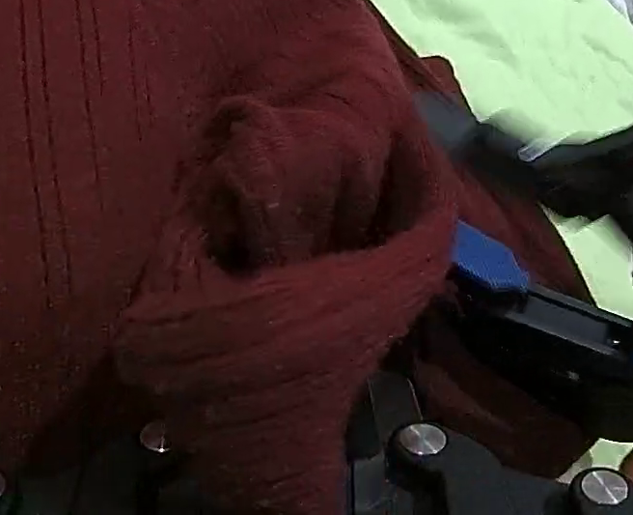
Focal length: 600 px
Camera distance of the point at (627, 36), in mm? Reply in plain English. The z-distance from the camera to the point at (627, 36) is 659 mm.
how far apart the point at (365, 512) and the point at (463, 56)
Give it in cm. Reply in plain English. As the crow flies, the point at (365, 512) to the point at (463, 56) is 34.4 cm.
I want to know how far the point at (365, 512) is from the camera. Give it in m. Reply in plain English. The distance from the camera to the point at (365, 512) is 0.076 m.
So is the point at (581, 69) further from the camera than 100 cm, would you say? Nope
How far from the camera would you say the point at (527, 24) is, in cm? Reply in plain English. The distance from the camera to the point at (527, 24) is 46.6 cm.
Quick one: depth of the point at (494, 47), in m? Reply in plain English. The camera sees the point at (494, 47) at a depth of 0.401 m.
